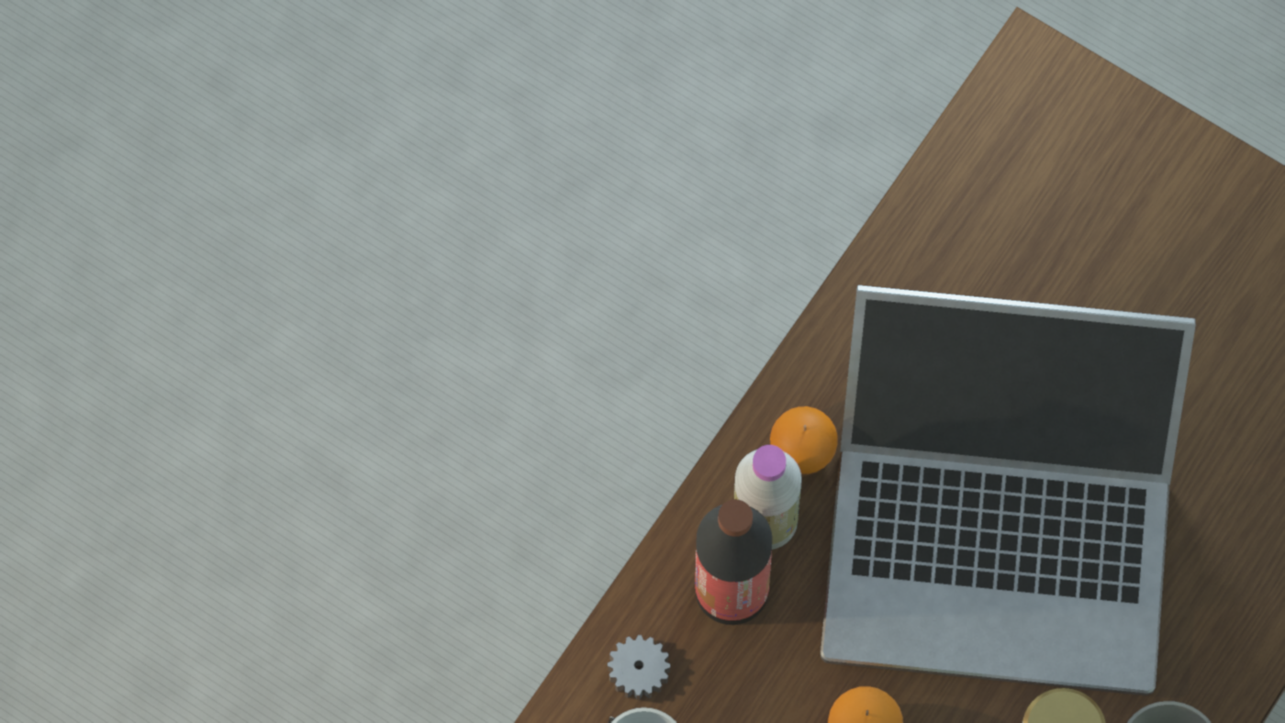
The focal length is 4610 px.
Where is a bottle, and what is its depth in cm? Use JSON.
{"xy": [771, 489], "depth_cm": 411.4}
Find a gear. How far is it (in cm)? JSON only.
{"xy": [642, 676], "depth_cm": 417.8}
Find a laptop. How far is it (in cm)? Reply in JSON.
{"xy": [1004, 490], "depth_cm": 424.5}
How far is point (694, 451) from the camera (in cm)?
495.3
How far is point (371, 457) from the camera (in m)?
4.95
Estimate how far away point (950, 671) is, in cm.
418.5
